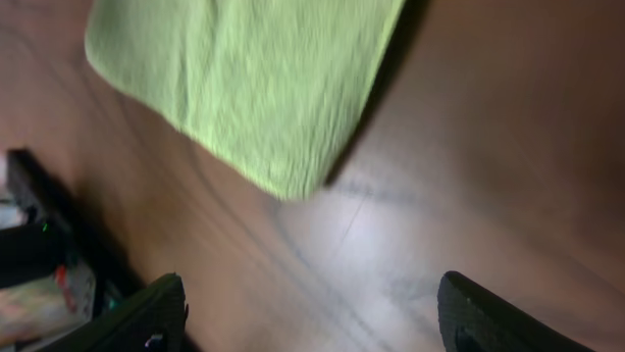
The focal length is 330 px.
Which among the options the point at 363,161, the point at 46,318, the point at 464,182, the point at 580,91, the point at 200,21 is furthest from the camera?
the point at 46,318

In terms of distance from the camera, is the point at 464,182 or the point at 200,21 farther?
the point at 200,21

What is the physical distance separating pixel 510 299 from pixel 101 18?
37.5 cm

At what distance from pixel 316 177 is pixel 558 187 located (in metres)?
0.102

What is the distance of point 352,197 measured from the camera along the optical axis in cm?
17.9

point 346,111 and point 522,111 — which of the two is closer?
point 522,111

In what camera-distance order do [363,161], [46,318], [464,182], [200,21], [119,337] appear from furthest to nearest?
[46,318] → [200,21] → [363,161] → [464,182] → [119,337]

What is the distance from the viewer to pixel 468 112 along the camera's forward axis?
0.143 metres

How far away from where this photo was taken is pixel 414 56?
15.3 cm

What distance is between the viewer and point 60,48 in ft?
1.211

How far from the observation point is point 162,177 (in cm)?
28.0

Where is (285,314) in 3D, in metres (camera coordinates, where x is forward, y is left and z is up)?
(0.215, 0.017, -0.090)

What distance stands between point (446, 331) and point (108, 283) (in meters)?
0.331

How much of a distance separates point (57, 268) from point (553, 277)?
1.417ft

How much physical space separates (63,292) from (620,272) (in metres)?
0.450

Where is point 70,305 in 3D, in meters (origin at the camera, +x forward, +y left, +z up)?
(0.342, 0.256, -0.137)

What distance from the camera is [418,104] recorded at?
154mm

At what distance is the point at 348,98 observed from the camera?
0.158 m

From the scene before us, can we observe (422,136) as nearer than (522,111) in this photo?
No

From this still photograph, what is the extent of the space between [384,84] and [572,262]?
4.23 inches

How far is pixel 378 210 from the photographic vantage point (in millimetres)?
171

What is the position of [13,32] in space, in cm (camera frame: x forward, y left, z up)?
(44.8, 41.4, 19.9)

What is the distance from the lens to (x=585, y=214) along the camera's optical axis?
0.124m
